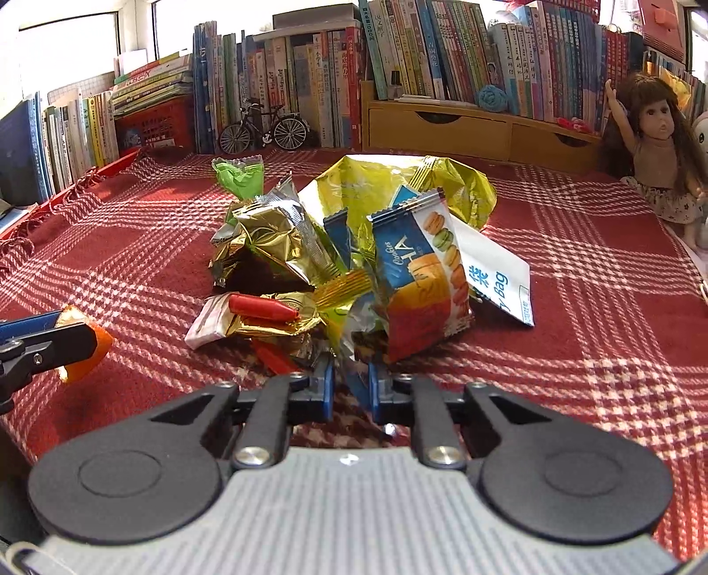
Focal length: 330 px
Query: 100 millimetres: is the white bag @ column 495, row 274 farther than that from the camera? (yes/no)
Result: Yes
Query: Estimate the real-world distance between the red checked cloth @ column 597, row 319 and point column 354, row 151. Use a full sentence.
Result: The distance of the red checked cloth @ column 597, row 319 from point column 354, row 151 is about 474 millimetres.
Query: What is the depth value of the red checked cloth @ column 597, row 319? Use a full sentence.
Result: The red checked cloth @ column 597, row 319 is at a depth of 194 millimetres.
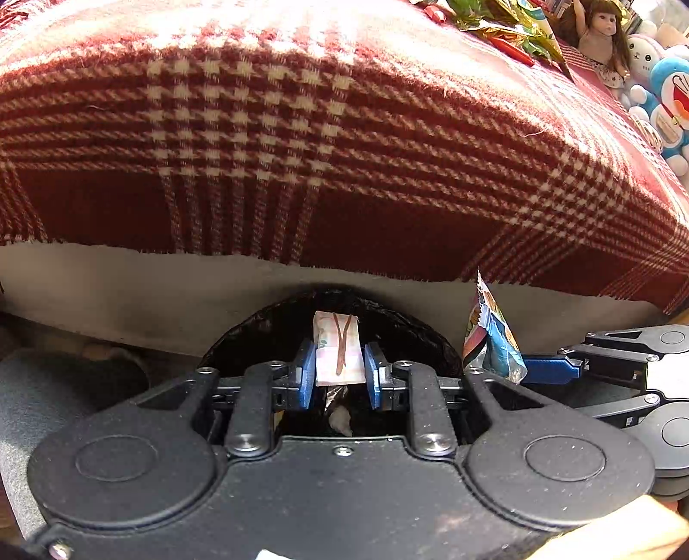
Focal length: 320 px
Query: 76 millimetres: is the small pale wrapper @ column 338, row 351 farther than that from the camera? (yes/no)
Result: Yes
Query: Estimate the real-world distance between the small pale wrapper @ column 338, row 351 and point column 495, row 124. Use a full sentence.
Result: The distance of the small pale wrapper @ column 338, row 351 from point column 495, row 124 is about 135 millimetres.
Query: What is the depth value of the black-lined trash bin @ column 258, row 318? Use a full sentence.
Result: The black-lined trash bin @ column 258, row 318 is at a depth of 317 millimetres.
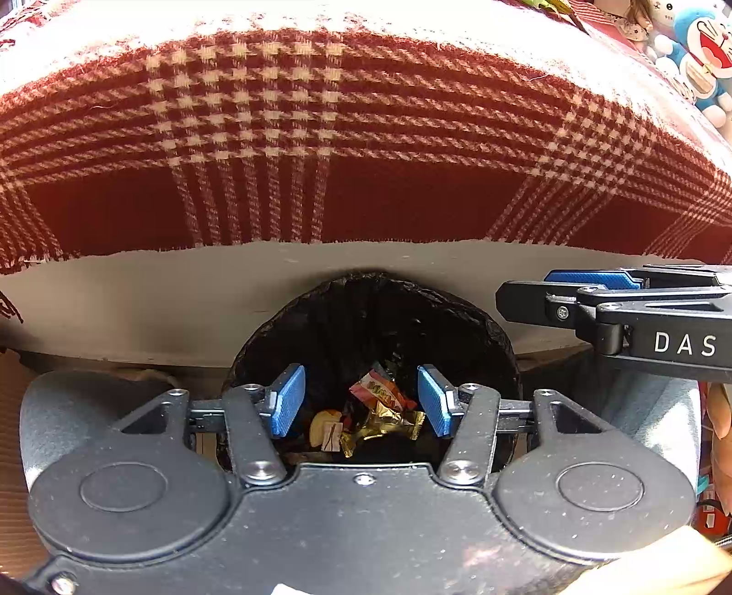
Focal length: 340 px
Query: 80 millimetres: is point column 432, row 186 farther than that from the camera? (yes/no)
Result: Yes
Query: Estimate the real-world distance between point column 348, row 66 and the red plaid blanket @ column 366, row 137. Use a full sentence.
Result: The distance of point column 348, row 66 from the red plaid blanket @ column 366, row 137 is about 41 millimetres.
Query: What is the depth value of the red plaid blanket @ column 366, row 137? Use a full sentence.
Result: The red plaid blanket @ column 366, row 137 is at a depth of 158 millimetres.
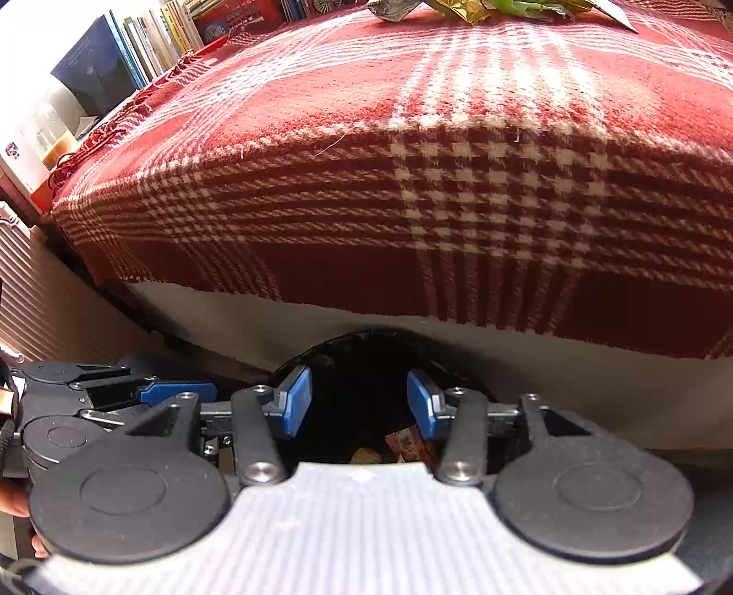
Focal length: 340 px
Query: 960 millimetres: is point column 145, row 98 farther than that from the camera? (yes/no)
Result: No
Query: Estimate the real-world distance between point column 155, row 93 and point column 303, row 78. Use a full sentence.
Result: The distance of point column 155, row 93 from point column 303, row 78 is about 390 millimetres.
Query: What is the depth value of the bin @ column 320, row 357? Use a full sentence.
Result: The bin @ column 320, row 357 is at a depth of 389 millimetres.
